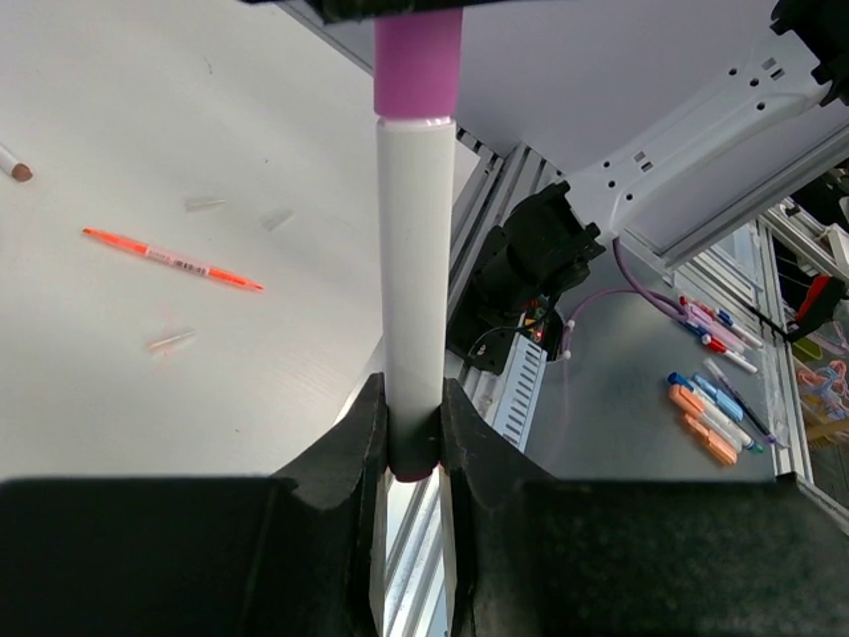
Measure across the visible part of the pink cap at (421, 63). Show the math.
Actual size ≈ 1.2 cm
Opposite edges: (376, 62), (459, 65)
Apparent size = √((459 − 376)² + (65 − 62)²) = 83 px
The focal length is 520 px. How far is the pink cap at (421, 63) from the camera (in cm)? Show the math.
Depth = focal length × actual size / apparent size = 520 × 1.2 / 83 = 7.5 cm
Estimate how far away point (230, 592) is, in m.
0.035
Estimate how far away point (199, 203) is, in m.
0.453
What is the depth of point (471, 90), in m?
0.739
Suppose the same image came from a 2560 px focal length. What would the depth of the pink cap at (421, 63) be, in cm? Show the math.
Depth = focal length × actual size / apparent size = 2560 × 1.2 / 83 = 37.0 cm
